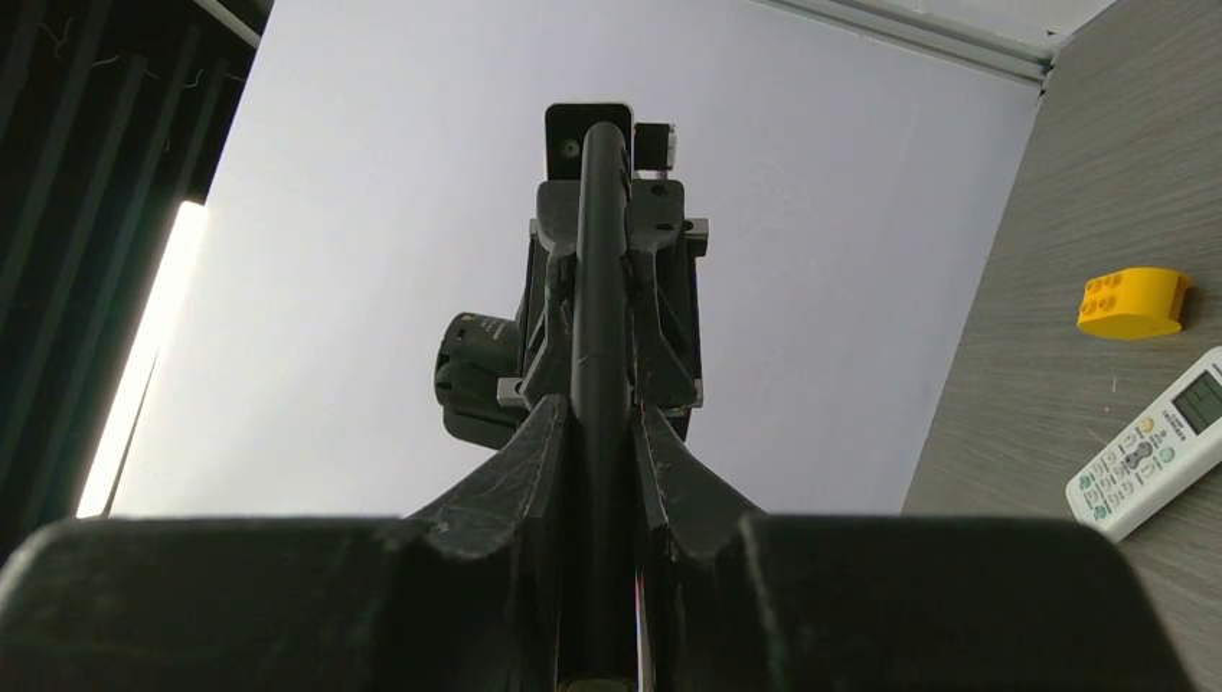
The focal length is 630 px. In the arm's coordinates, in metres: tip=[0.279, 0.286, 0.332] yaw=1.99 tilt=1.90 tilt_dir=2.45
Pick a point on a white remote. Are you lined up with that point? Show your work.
White remote: pixel (1165, 450)
Going straight down, the gripper lands: right of the picture
Offset right in the picture ~ 0.124 m (measured parallel to the ground, though from here the point appears left of the landing spot)
Offset up in the picture ~ 0.199 m
Picture right, in the arm's axes = (cos(yaw), sin(yaw)) = (cos(1.99), sin(1.99)) = (-0.407, 0.913)
Picture up, in the arm's axes = (-sin(yaw), cos(yaw)) = (-0.913, -0.407)
Move = offset right * picture right + offset up * picture up = 0.124 * (-0.407, 0.913) + 0.199 * (-0.913, -0.407) = (-0.232, 0.032) m
Goal = tip + move = (0.279, 0.286) + (-0.232, 0.032) = (0.047, 0.318) m
Length of the move = sqrt((-0.232)**2 + 0.032**2) = 0.234 m
Lined up (within 0.02 m)? 0.234 >= 0.02, so no
